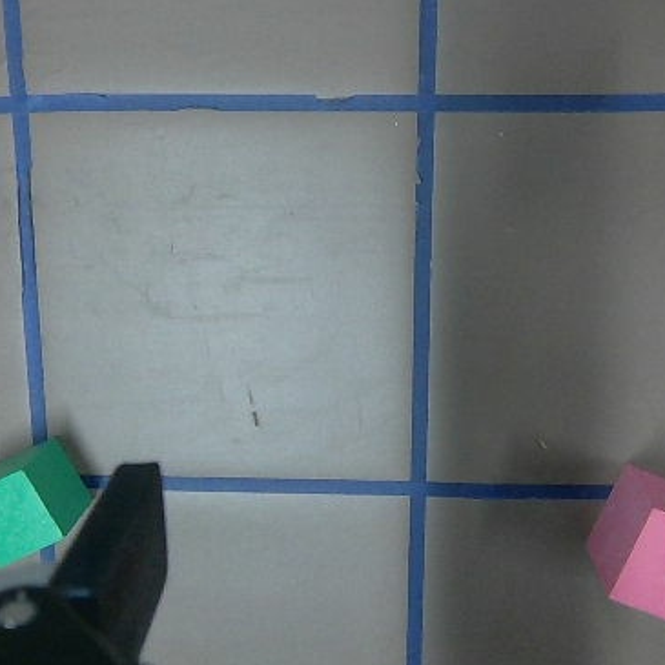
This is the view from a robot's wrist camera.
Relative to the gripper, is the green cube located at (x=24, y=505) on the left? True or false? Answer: true
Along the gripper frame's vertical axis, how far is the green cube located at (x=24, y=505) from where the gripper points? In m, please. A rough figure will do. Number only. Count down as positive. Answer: 0.17
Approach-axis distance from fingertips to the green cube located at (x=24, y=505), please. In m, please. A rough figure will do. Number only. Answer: 0.31
